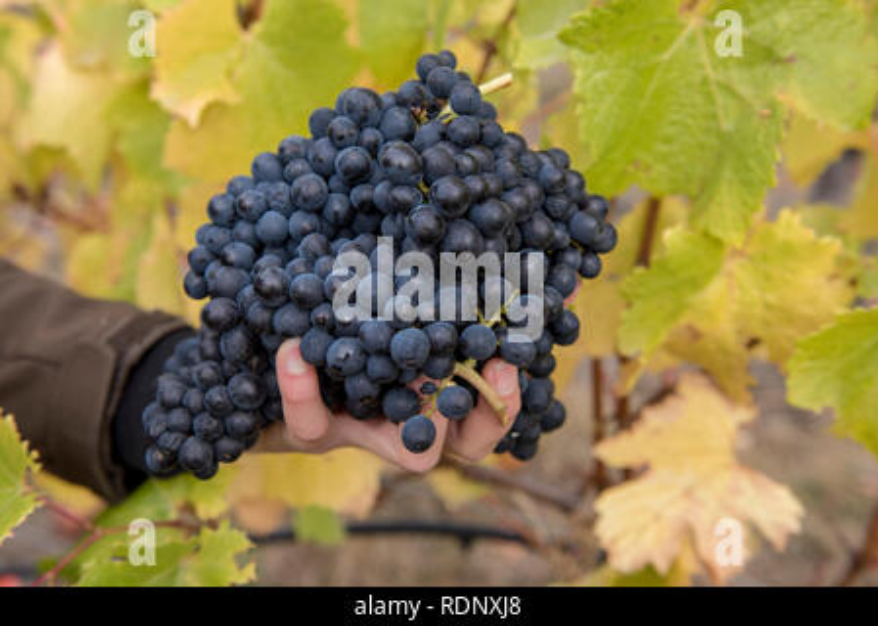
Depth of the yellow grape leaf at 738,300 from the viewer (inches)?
21.6 in
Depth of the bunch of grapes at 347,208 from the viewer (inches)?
16.6 in
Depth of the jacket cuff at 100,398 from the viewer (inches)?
21.1 in
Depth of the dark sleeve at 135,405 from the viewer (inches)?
21.2 in
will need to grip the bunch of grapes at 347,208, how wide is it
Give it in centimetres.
18.9 cm
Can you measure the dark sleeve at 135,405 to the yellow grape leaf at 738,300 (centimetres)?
30.4 cm
